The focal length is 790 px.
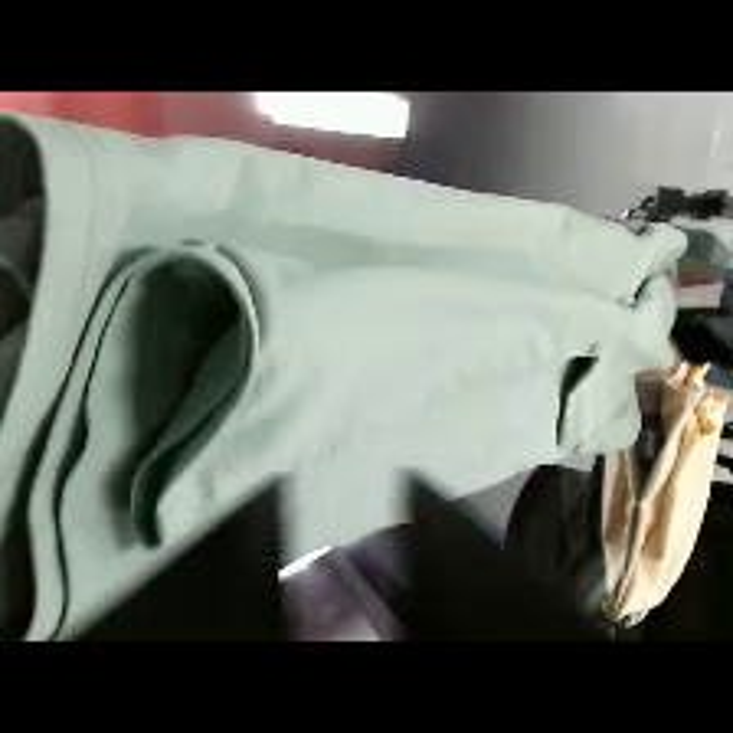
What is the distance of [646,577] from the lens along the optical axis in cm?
107.4

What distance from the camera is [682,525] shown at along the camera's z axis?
41.28 inches

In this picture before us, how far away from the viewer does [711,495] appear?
177.7 cm

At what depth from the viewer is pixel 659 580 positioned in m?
1.096

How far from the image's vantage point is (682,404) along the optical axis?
924 mm

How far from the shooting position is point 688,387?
0.932 m

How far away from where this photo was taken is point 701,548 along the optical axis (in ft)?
5.802

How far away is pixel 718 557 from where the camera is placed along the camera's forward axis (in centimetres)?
174.1

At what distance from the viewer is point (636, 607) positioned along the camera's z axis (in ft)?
3.612
